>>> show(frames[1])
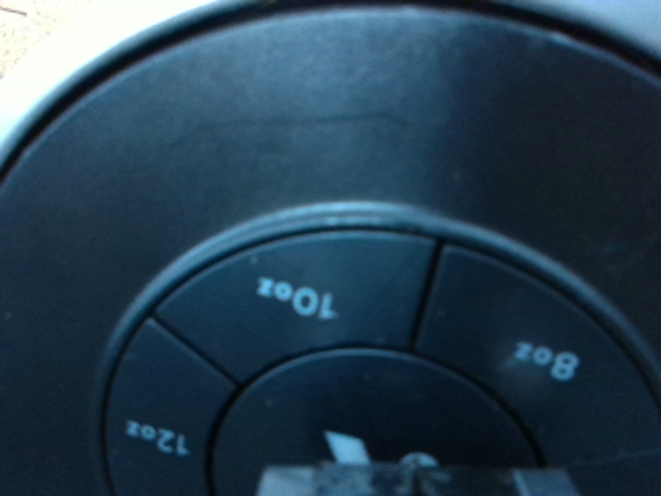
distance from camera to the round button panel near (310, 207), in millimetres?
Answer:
Roughly 63 millimetres.
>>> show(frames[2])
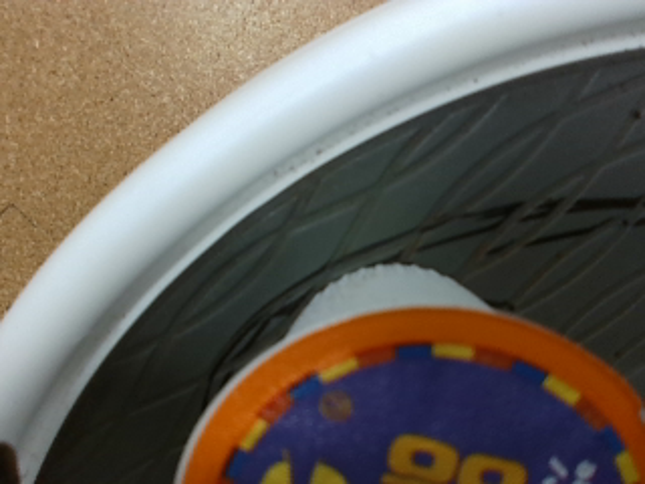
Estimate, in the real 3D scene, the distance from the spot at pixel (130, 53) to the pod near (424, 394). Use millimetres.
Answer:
Roughly 249 millimetres.
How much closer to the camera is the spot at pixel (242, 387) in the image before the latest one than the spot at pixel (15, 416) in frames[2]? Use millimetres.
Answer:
29 millimetres.
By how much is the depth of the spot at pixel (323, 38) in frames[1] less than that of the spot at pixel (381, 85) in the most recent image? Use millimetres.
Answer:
29 millimetres.
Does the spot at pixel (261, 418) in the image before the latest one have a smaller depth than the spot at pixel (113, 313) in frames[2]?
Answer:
Yes.
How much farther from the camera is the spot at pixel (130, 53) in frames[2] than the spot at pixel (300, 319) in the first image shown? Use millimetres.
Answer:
199 millimetres.
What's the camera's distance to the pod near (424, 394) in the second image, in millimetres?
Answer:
Roughly 58 millimetres.
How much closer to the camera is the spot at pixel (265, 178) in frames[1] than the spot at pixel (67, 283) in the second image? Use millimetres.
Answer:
31 millimetres.
